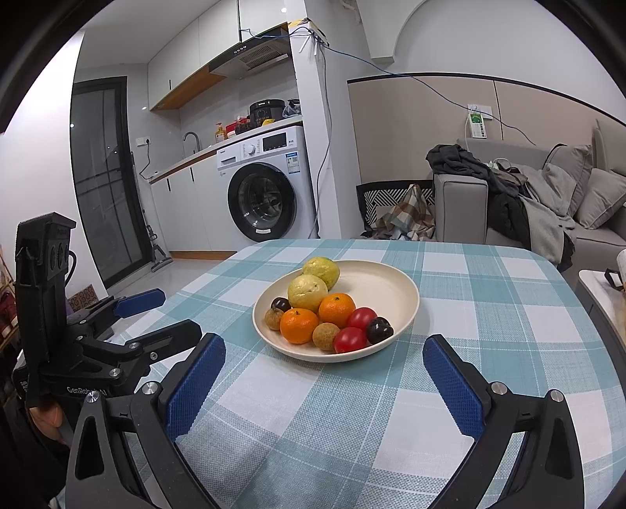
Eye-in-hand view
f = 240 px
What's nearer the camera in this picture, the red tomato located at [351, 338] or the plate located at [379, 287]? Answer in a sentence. In the depth comparison of the red tomato located at [351, 338] and the plate located at [379, 287], the closer one is the red tomato.
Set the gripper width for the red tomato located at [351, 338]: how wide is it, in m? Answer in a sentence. The red tomato located at [351, 338] is approximately 0.029 metres in width.
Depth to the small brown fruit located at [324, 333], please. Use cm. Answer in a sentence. The camera is separated from the small brown fruit located at [324, 333] by 22.4 centimetres.
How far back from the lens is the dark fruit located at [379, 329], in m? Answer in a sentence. Relative to the camera, the dark fruit located at [379, 329] sits at a depth of 0.207 metres.
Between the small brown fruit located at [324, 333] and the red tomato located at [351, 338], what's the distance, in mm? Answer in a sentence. The 3D distance between the small brown fruit located at [324, 333] and the red tomato located at [351, 338] comes to 28 millimetres.
